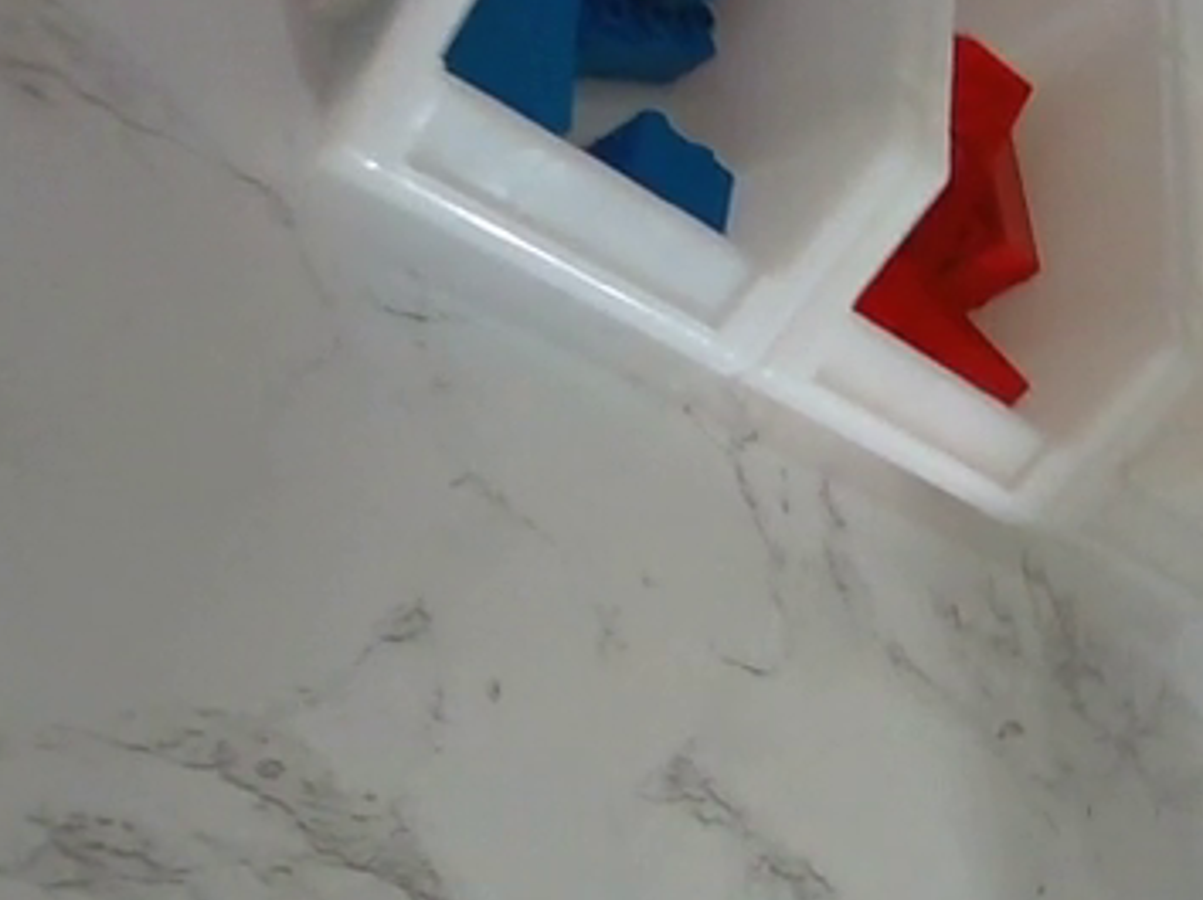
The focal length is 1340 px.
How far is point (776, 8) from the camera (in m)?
0.350
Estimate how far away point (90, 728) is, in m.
0.241
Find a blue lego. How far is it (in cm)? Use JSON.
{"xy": [650, 154], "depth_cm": 31.6}
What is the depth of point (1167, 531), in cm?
42.2
